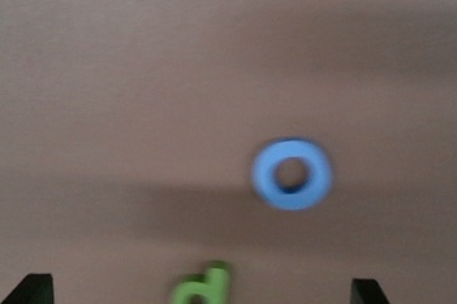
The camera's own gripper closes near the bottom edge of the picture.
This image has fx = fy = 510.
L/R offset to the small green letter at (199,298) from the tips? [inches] 0.3 in to the left, more or less.
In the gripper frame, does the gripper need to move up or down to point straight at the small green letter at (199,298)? The gripper should go down.
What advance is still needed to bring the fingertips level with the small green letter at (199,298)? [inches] Roughly 3.4 in ahead of the tips.
